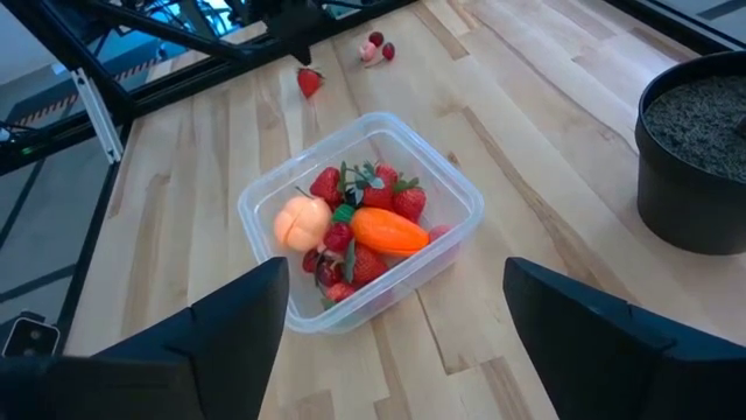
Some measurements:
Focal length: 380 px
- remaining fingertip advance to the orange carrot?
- Roughly 19.7 cm.
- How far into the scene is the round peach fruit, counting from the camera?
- Roughly 34.1 cm.
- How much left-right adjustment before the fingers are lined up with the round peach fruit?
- Left 7.5 cm.
